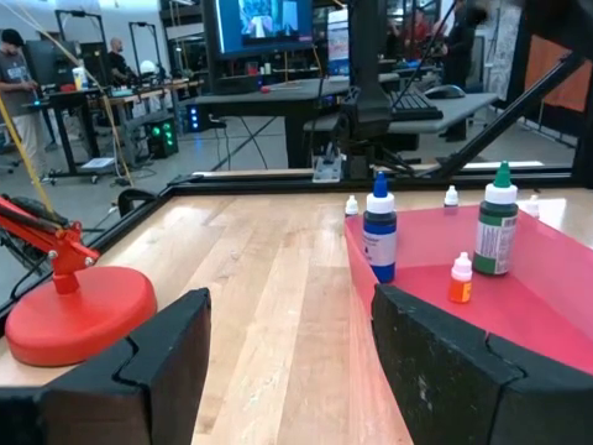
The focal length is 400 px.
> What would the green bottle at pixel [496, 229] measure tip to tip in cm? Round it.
12 cm or so.
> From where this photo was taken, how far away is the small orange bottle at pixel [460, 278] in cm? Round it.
The camera is 38 cm from the small orange bottle at pixel [460, 278].
